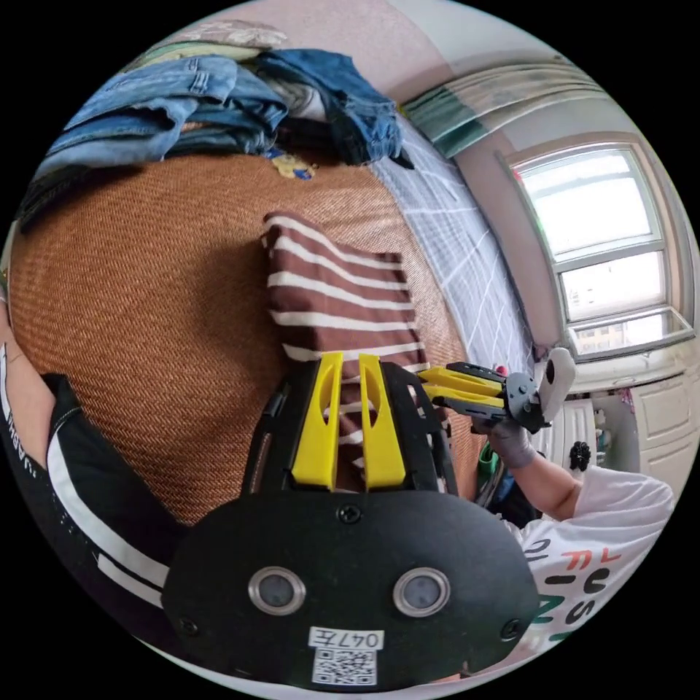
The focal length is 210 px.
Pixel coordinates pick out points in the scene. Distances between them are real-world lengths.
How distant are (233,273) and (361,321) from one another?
189 mm

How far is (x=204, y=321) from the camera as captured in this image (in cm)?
18.6

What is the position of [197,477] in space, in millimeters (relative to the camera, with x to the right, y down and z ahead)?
(-165, 131, 157)

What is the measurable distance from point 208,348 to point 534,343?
326.8 centimetres

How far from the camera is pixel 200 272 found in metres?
0.183

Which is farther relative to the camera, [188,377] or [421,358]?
[421,358]

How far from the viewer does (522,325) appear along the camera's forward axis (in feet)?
6.418

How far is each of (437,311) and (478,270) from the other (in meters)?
0.715

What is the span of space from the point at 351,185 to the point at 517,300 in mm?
2548

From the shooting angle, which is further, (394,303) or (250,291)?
(394,303)

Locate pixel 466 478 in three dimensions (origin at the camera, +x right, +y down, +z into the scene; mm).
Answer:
(407, 442, 583)

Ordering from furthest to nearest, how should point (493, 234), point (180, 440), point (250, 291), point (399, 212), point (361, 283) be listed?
point (493, 234), point (399, 212), point (361, 283), point (250, 291), point (180, 440)

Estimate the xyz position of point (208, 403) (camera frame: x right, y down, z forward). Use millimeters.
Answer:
(-150, 51, 179)

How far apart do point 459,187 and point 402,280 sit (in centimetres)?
178.0

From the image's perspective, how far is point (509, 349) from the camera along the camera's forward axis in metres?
1.249

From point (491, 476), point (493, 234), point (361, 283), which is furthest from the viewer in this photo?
point (493, 234)

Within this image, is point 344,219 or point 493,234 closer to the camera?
point 344,219

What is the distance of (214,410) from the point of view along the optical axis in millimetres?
182

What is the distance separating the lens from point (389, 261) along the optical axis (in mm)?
379

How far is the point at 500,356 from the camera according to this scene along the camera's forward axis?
3.400 ft

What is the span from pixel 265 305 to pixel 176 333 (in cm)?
11.0

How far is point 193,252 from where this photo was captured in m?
0.177

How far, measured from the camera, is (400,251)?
1.491 feet
